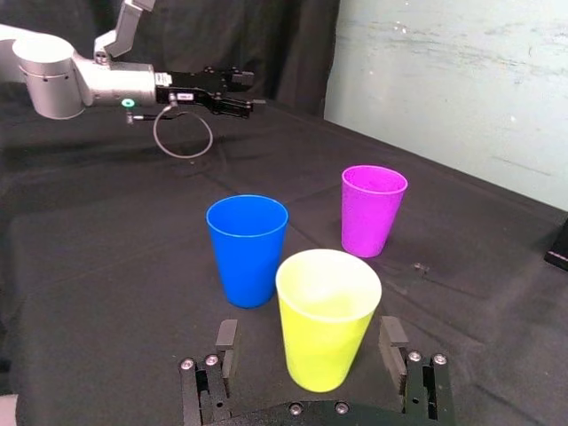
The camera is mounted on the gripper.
Query: Which object has the greater depth, the surface at <525, 45> or the surface at <90, 226>? Use a full sentence.
Result: For the surface at <525, 45> versus the surface at <90, 226>, the deeper object is the surface at <525, 45>.
Query: Is the camera closer to the surface at <441, 171> than to the surface at <342, 43>?
Result: yep
Query: Depth of the surface at <190, 191> minus depth of the surface at <237, 264>? I need it in m. Use a full sentence.
Result: The additional distance from the camera to the surface at <190, 191>, beyond the surface at <237, 264>, is 0.211 meters.
Query: What's the distance from my viewpoint to the surface at <95, 165>? I need it in m. Use a full sentence.
Result: Looking through the camera, the surface at <95, 165> is about 0.532 meters away.
